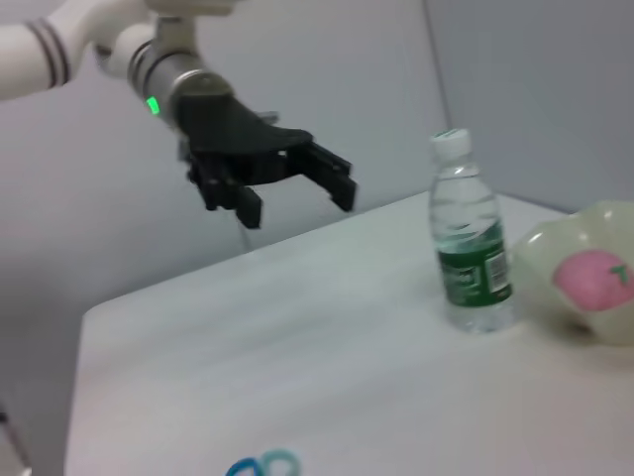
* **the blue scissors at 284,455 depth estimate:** 45 centimetres
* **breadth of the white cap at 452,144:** 3 centimetres
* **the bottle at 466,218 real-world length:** 18 centimetres
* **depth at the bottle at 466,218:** 50 centimetres
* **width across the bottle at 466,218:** 6 centimetres
